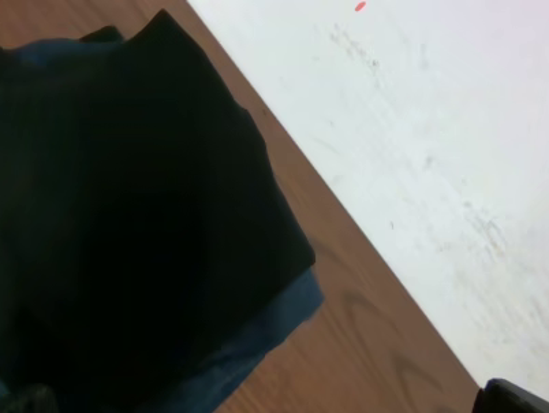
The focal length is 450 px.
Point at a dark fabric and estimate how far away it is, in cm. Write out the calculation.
Pixel: (83, 168)
Edge pixels: (24, 60), (191, 373)
Size in pixels = sqrt((191 - 24)**2 + (373 - 60)**2) = 355 px
True size ~ 20.3 cm
Depth = focal length * true size / size in pixels = 450 * 20.3 / 355 = 25.7 cm
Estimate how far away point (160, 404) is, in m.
0.272
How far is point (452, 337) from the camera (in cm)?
63.9
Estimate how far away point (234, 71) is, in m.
0.553
